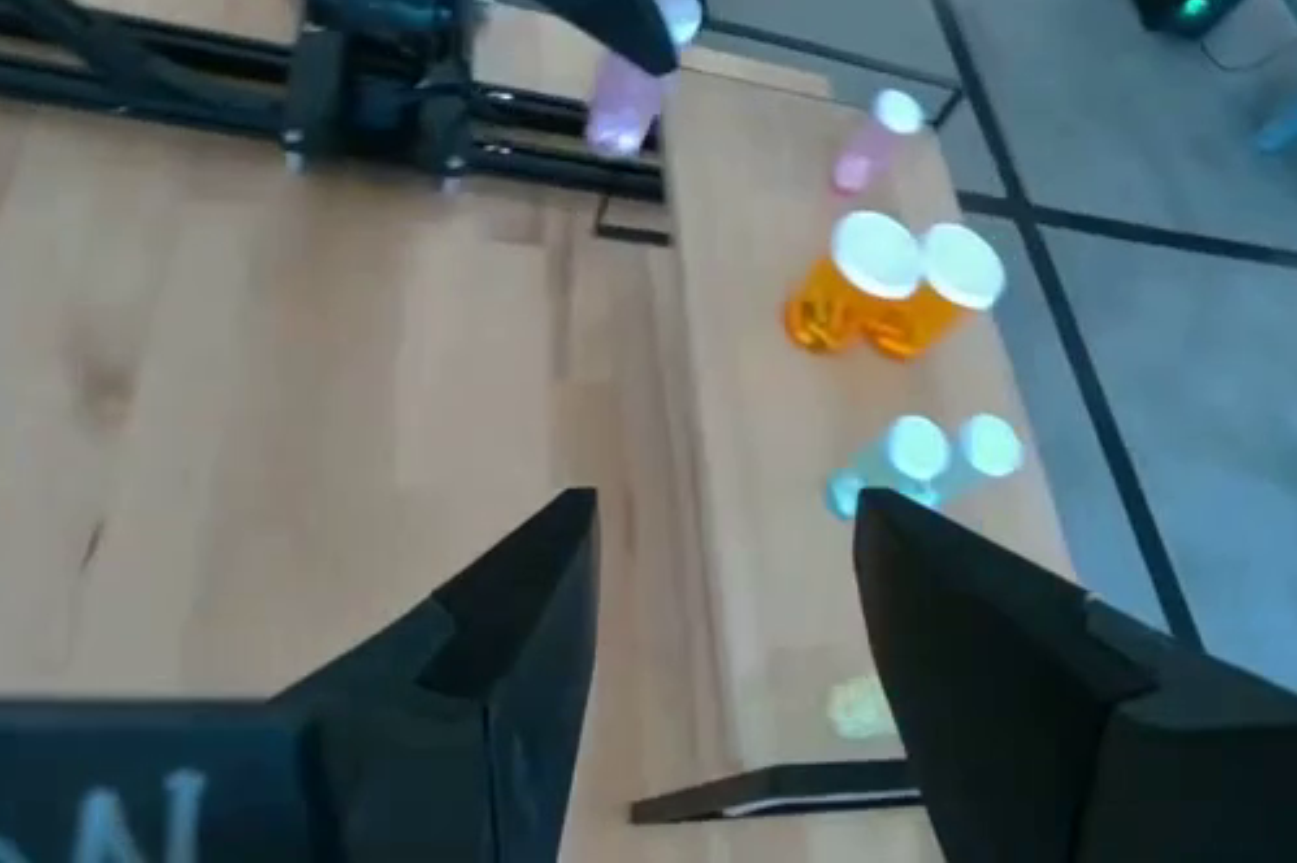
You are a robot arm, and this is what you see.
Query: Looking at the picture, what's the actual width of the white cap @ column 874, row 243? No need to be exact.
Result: 5 cm
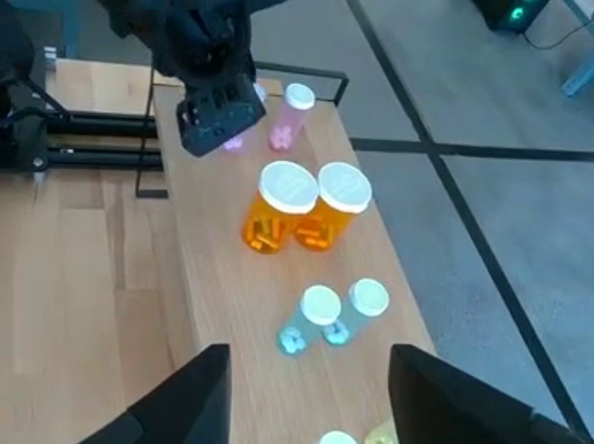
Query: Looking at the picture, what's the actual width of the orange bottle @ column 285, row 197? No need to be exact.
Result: 4 cm
